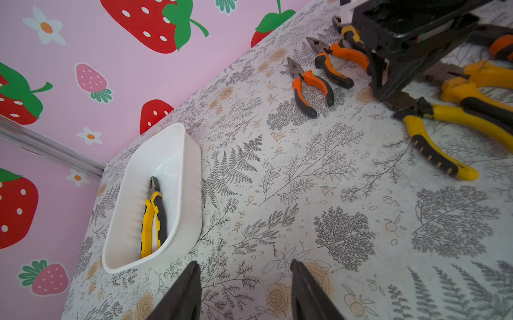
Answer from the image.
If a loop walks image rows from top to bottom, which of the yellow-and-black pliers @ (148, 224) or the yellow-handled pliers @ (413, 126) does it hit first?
the yellow-handled pliers
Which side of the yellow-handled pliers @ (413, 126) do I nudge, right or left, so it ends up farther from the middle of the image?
left
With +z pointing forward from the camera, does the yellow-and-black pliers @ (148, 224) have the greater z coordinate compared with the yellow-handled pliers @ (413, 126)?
yes
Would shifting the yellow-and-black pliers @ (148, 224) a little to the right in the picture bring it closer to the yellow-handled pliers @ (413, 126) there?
yes
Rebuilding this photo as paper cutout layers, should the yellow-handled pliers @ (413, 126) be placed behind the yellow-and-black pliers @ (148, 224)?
no
